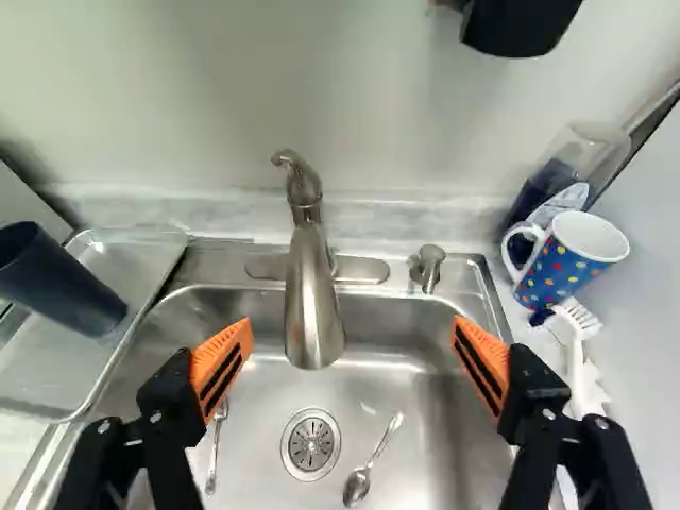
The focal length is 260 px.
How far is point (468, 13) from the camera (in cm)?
20.8
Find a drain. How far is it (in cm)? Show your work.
Position in the image: (309, 444)
Opposite edges: (280, 441), (340, 448)
Span in the image = √((340 − 280)² + (448 − 441)²) = 60 px
Actual span ≈ 11.5 cm
Distance = focal length × actual span / span in the image = 260 × 11.5 / 60 = 49.8 cm
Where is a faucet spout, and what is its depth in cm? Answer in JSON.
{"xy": [311, 308], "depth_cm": 19.9}
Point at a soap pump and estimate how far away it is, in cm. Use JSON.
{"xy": [429, 266], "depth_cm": 41.8}
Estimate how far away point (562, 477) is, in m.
0.277
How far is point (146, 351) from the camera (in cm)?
42.6
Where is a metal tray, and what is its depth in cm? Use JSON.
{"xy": [133, 259], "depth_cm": 47.8}
